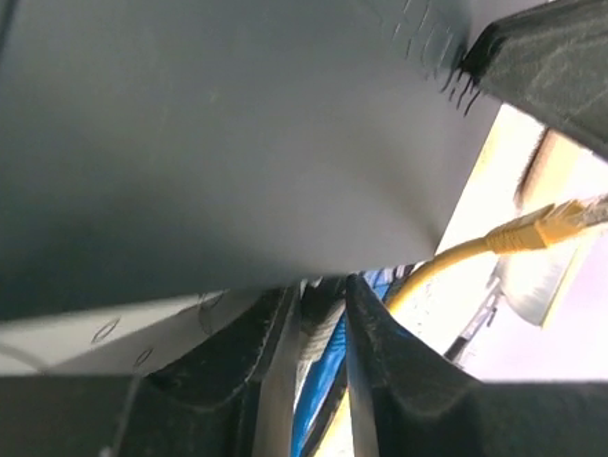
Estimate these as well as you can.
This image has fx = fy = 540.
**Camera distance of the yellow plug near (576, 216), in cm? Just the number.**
15

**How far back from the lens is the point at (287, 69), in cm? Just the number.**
7

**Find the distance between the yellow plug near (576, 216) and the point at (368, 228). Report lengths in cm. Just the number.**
7

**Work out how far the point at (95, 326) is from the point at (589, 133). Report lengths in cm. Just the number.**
12

